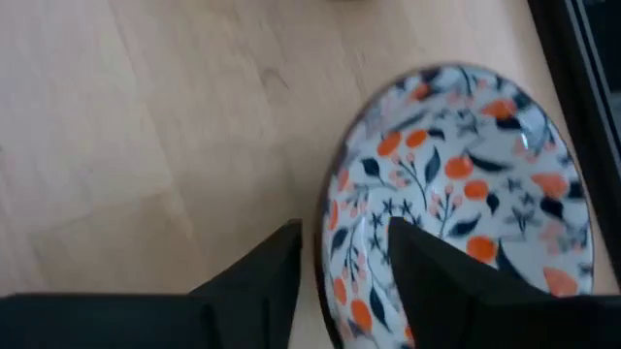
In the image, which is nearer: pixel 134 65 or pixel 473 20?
pixel 134 65

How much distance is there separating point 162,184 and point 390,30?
0.476ft

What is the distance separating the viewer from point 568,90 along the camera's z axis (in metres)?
0.218

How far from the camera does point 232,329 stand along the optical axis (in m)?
0.042

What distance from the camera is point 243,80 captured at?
0.457 ft

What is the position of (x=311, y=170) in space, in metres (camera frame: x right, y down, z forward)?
(0.000, -0.003, 0.148)

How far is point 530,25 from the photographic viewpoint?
0.753 feet

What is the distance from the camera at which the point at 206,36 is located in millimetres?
135

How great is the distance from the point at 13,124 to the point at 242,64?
0.084 m

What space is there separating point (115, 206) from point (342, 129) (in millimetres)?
103

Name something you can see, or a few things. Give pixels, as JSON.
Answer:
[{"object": "floral bowl", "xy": [456, 184]}]

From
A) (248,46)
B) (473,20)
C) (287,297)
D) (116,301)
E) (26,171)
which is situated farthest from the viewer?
(473,20)

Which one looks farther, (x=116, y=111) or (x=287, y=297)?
(x=116, y=111)

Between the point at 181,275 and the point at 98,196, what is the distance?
4.2 centimetres

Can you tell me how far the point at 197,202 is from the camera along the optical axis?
0.126 meters

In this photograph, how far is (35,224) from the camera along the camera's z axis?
0.341 feet

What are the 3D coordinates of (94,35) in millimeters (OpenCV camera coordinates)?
(-82, -53, 118)

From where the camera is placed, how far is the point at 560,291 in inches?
5.04
